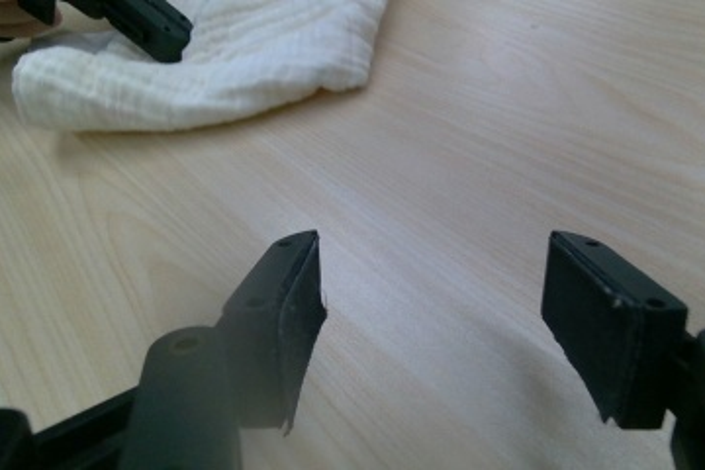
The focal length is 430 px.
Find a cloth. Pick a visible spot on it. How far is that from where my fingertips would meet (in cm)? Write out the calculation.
Where the fingertips would meet: pixel (428, 259), depth ≈ 11.2 cm
Cloth: pixel (235, 49), depth ≈ 23.3 cm
Ahead = object depth − fingertip depth = 23.3 − 11.2 = 12.1 cm
Right of the fingertips ≈ -9.6 cm
Down from the fingertips ≈ -10.8 cm
Distance = √(ahead² + right² + down²) = √(12.1² + (-9.6)² + (-10.8)²) = 18.8 cm
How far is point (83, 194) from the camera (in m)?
0.199
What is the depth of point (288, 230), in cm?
16.8
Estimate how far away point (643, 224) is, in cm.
14.6
